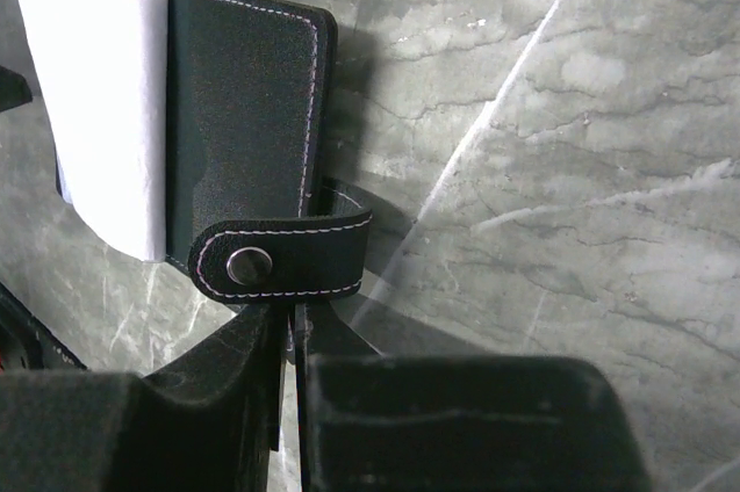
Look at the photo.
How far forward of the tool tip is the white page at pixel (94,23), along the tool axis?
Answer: 0.065 metres.
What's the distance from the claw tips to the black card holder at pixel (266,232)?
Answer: 0.045 metres.
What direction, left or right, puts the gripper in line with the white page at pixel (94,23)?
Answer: Left.
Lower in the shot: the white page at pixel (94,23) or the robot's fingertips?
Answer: The robot's fingertips.
